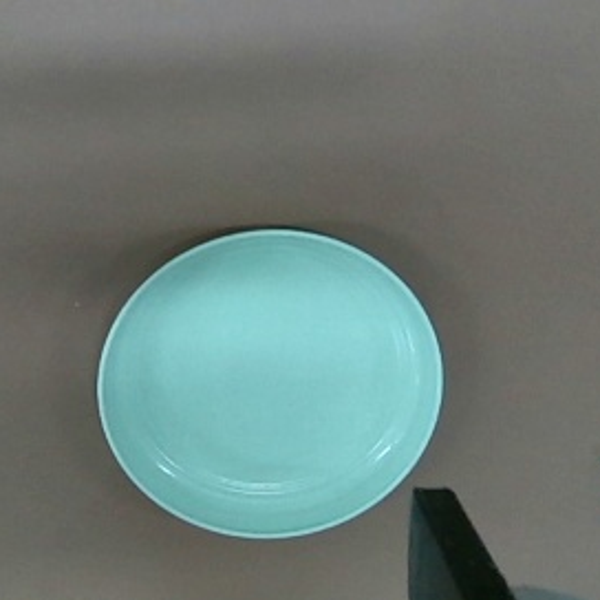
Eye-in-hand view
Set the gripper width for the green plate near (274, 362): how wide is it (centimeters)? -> 19.6 cm
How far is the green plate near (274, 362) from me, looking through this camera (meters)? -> 0.507 m
